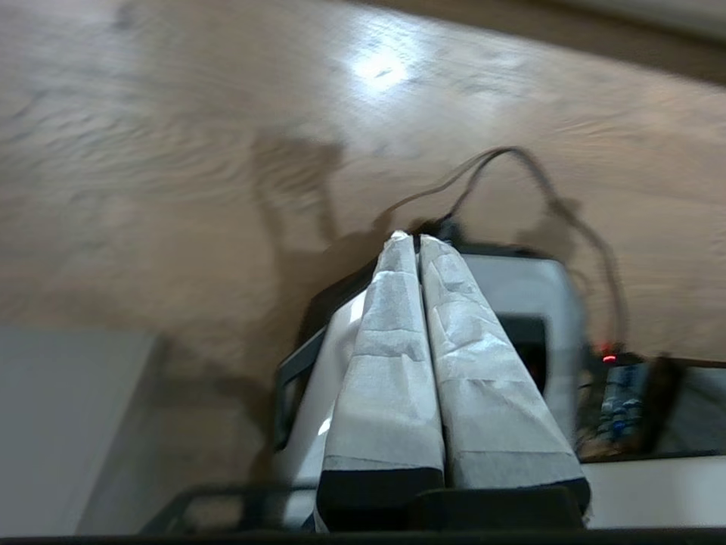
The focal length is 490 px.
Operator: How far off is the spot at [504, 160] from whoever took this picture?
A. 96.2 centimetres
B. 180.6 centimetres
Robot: A. 96.2 centimetres
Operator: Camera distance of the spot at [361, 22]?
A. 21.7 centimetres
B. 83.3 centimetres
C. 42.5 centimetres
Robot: B. 83.3 centimetres
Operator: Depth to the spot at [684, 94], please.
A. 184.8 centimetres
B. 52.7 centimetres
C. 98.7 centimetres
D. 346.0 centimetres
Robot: C. 98.7 centimetres
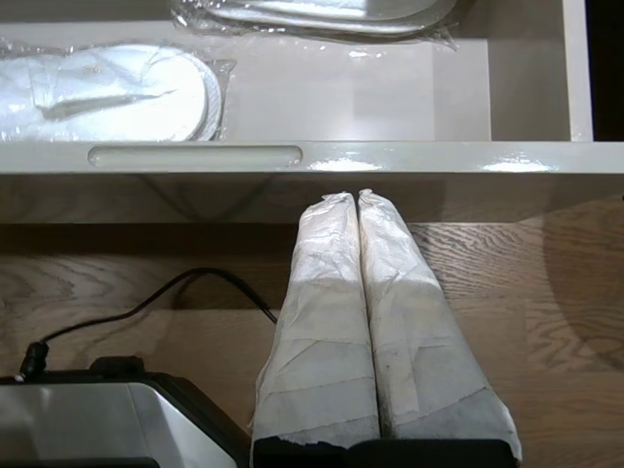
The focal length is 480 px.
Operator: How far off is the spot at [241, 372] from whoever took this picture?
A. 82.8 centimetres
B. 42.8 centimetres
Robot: A. 82.8 centimetres
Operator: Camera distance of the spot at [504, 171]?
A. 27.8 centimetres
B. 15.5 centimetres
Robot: A. 27.8 centimetres
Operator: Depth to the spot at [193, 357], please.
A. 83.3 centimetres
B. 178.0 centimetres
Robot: A. 83.3 centimetres
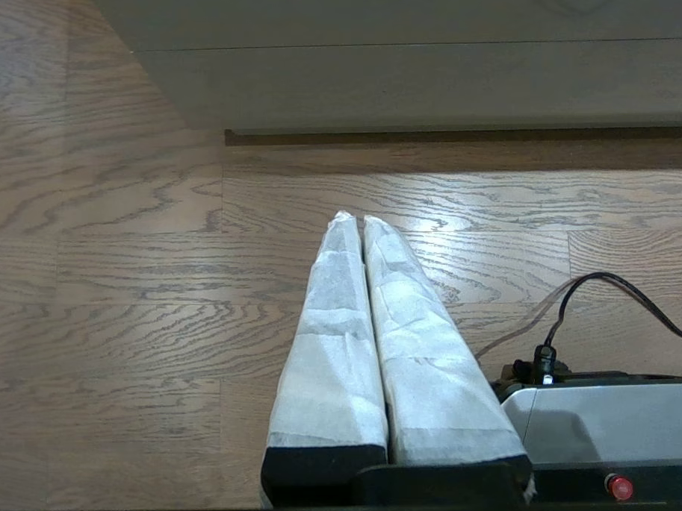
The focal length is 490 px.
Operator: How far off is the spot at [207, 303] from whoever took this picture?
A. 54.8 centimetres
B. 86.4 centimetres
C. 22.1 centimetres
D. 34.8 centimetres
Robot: B. 86.4 centimetres
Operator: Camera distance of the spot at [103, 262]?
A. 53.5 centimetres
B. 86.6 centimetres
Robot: B. 86.6 centimetres
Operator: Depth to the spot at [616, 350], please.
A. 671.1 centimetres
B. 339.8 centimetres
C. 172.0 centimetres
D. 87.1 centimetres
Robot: D. 87.1 centimetres
